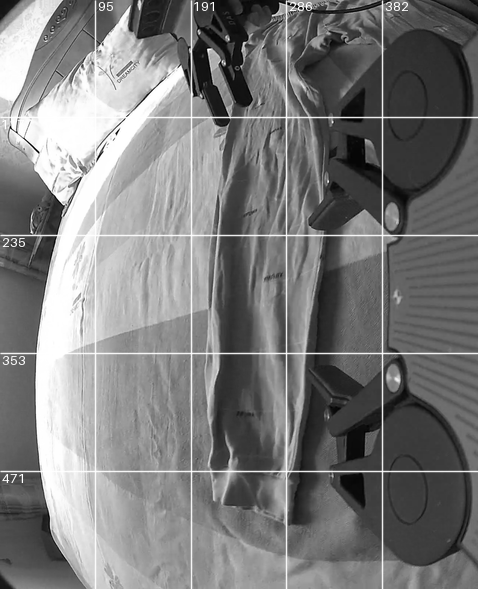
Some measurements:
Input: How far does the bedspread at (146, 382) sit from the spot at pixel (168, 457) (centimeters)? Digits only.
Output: 9.9
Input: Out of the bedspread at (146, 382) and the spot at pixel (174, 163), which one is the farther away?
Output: spot at pixel (174, 163)
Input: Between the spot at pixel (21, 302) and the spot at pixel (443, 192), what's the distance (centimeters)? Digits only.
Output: 241.9
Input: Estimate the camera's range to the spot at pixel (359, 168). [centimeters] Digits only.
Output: 8.0
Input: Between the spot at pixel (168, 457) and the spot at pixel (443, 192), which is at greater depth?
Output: spot at pixel (168, 457)
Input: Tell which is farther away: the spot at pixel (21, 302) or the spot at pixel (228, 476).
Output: spot at pixel (21, 302)
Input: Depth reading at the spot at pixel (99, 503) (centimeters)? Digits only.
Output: 35.0
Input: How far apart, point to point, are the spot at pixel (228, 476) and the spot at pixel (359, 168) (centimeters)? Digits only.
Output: 25.0
